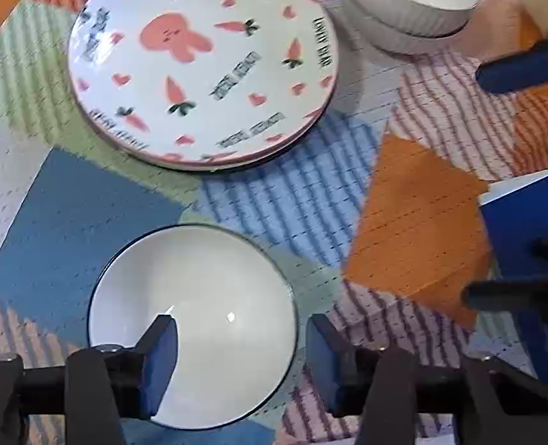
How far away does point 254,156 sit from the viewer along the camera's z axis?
30.6 cm

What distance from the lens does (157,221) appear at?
33.6 centimetres

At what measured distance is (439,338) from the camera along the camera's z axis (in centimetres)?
33.3

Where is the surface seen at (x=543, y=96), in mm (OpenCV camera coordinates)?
(271, -123, 415)

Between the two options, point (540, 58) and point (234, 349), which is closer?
point (540, 58)

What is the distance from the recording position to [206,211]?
34.3 cm

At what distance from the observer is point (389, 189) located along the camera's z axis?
0.363 meters

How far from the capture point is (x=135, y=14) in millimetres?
349

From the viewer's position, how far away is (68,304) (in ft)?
1.017

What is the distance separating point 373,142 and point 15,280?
29.4 centimetres

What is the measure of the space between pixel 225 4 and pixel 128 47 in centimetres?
9.0

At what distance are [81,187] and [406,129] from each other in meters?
0.262

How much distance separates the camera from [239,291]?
0.977 feet

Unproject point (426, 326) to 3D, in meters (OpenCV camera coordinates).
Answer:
(0.113, 0.076, 0.335)

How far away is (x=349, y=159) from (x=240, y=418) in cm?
21.2

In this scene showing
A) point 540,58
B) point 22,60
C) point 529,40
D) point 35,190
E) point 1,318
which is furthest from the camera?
point 529,40

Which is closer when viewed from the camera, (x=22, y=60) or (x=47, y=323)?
(x=47, y=323)
